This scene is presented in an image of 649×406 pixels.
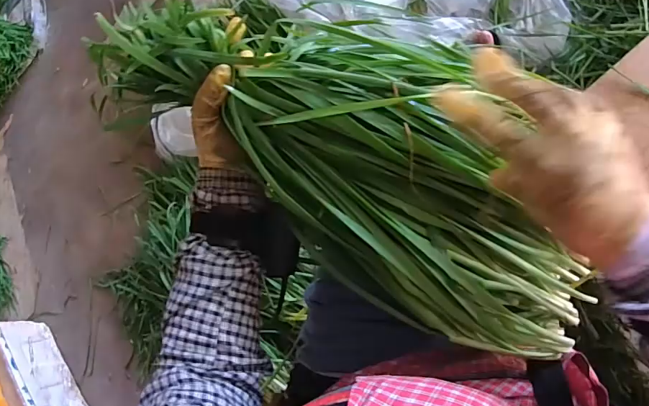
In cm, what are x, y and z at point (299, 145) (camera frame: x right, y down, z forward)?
(-2.0, -4.5, 34.6)

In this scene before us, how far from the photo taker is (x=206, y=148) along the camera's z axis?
0.39 m

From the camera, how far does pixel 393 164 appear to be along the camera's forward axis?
0.33 m

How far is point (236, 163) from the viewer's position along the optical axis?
39.8 centimetres

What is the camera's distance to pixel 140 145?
42.98 inches

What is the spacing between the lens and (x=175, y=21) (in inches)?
14.17

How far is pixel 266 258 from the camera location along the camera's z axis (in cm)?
41.3

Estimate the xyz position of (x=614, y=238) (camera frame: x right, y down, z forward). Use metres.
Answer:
(0.179, 0.023, 0.231)

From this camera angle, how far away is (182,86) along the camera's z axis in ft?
1.24

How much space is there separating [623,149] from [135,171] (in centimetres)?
108.5

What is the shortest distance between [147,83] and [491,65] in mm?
324

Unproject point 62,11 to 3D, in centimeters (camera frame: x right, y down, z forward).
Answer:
(-102.8, -71.7, 136.0)

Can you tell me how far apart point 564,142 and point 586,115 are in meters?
0.03

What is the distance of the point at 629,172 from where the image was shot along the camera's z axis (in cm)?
22.7

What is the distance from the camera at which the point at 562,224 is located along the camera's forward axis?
24.6 cm
